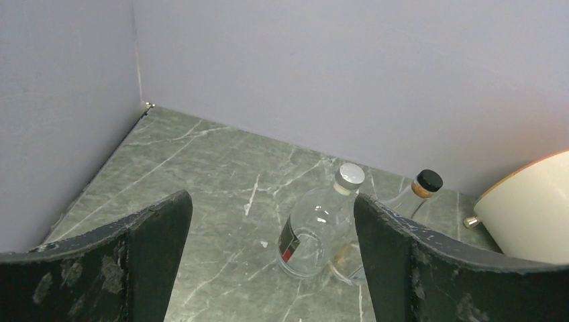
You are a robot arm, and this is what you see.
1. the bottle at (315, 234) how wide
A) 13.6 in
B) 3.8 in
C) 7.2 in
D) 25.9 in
B)
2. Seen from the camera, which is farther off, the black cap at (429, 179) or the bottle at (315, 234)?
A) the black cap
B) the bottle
B)
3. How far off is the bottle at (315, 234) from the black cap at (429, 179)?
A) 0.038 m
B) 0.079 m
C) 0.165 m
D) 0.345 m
C)
